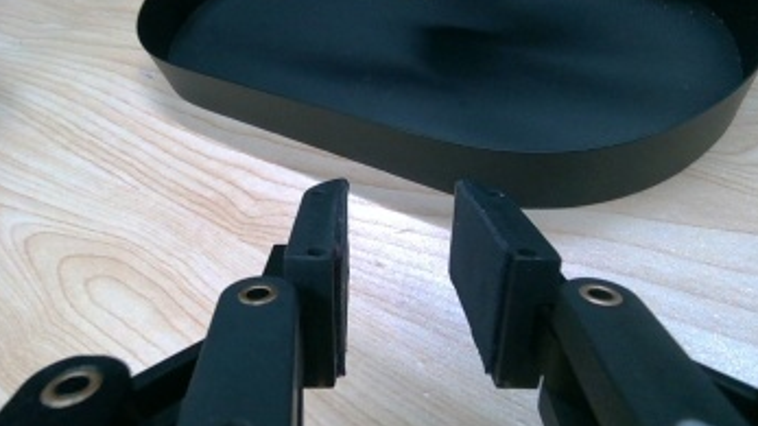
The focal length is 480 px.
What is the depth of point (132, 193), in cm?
21.8
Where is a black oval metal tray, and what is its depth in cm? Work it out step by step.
Location: (547, 81)
Endpoints: (164, 74), (754, 74)
Apparent size = 754 - 164 = 590 px
Actual size ≈ 24.6 cm
Depth = focal length × actual size / apparent size = 480 × 24.6 / 590 = 20.0 cm
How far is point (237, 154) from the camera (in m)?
0.218
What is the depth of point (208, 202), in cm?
20.4
